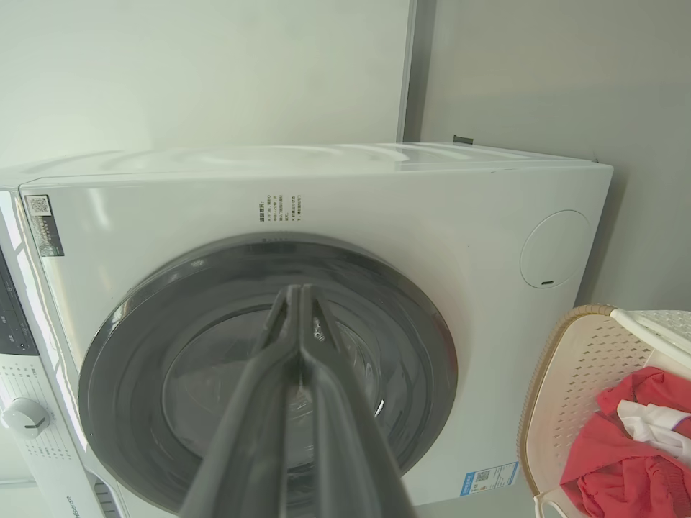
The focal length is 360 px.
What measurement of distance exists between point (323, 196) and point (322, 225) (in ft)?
0.105

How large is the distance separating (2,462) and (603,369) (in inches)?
67.80

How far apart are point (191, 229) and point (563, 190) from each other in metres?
0.449

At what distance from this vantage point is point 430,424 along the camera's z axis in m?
0.504

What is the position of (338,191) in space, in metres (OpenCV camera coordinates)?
(-0.008, -0.075, 0.405)

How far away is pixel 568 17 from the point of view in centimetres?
54.7

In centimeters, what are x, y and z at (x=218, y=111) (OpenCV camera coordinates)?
(-31.7, -36.8, 88.7)

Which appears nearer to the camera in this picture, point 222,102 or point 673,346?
point 673,346

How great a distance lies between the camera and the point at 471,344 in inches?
20.10

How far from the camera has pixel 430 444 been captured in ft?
1.710

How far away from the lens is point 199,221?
0.382 meters

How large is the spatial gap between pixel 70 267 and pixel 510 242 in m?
0.523

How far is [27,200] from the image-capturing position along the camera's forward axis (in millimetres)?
337

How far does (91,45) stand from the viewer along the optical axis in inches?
30.50

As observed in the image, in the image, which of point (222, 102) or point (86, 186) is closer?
point (86, 186)

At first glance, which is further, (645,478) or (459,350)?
(459,350)

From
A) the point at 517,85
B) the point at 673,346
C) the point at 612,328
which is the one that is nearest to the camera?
the point at 673,346

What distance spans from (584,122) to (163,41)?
0.858 metres

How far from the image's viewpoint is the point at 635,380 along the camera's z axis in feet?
1.416

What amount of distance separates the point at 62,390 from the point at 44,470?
18.6 centimetres

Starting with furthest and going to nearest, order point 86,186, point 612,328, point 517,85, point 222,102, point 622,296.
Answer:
1. point 222,102
2. point 517,85
3. point 622,296
4. point 612,328
5. point 86,186

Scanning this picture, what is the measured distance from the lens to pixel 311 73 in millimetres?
910

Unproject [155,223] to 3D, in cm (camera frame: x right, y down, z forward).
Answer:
(-20.6, -3.9, 37.3)
